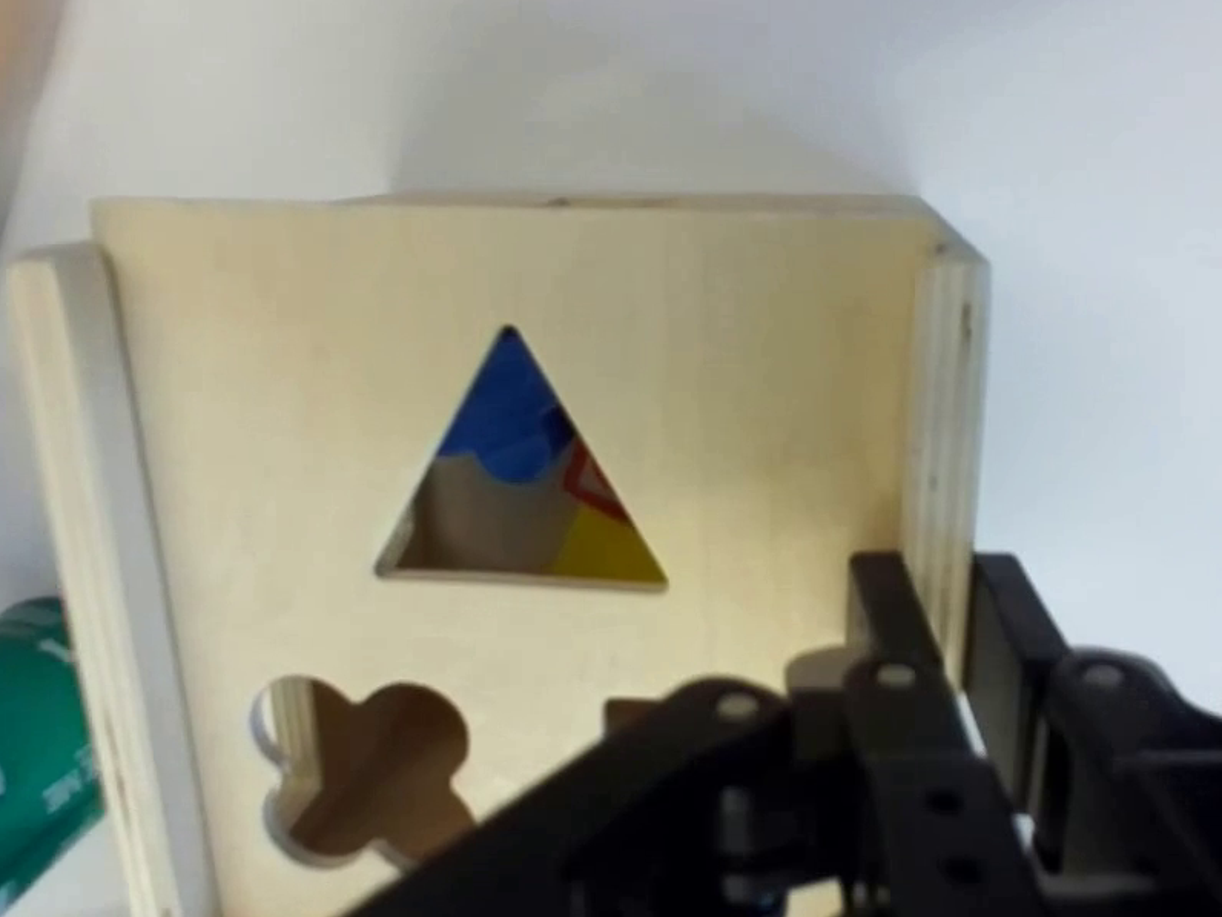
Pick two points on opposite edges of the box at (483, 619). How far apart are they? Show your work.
Physical size ≈ 13.9 cm
Endpoints: (73, 624), (965, 614)
Size in pixels = √((965 - 73)² + (624 - 614)²) = 892 px
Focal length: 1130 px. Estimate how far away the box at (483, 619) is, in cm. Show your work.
Depth = focal length · physical size / size in pixels = 1130 · 13.9 / 892 = 17.6 cm
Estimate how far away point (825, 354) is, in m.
0.16
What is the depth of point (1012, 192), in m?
0.28
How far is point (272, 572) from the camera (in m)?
0.18
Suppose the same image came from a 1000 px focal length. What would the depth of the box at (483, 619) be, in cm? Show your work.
Depth = focal length · physical size / size in pixels = 1000 · 13.9 / 892 = 15.6 cm
